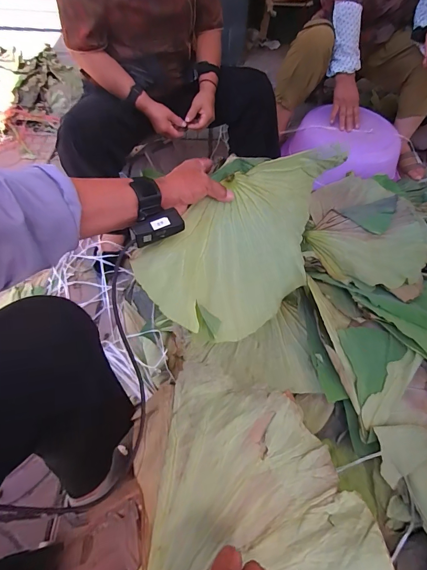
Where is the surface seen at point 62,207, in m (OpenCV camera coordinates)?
(-0.173, -0.094, 0.400)

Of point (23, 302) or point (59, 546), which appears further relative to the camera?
point (59, 546)

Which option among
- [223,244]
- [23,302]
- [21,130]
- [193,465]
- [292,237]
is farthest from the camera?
[21,130]

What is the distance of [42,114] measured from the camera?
1558 mm

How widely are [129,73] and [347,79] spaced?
2.506ft

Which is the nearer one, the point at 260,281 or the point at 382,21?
the point at 260,281

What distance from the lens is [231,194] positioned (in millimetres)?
565

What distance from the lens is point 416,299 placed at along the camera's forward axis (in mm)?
823

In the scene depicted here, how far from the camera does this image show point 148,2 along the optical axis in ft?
2.65

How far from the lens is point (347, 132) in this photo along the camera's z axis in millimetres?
1141

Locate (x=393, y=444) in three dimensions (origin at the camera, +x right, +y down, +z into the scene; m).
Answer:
(0.324, 0.275, 0.636)

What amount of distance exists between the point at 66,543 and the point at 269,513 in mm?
469

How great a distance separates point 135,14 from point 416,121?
1086 mm

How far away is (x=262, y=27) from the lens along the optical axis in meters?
1.78

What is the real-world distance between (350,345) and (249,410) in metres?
0.29

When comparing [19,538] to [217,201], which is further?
[19,538]

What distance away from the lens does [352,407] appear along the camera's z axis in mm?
664

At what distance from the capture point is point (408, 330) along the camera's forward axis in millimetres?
741

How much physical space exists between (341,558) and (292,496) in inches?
3.29

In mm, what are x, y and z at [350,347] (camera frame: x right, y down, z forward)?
(288, 122, 720)

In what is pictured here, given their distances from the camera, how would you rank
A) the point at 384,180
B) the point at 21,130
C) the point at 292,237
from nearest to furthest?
the point at 292,237 → the point at 384,180 → the point at 21,130

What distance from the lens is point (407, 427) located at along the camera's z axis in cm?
65.7

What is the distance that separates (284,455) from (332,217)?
764 mm
